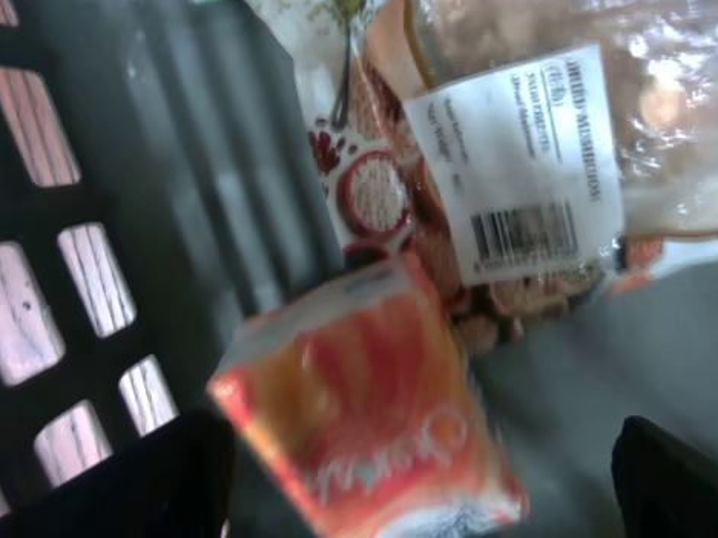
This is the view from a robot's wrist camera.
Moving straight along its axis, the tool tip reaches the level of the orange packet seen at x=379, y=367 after 11 mm.
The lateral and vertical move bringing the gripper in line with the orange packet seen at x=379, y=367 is 7 mm to the left and 9 mm up.
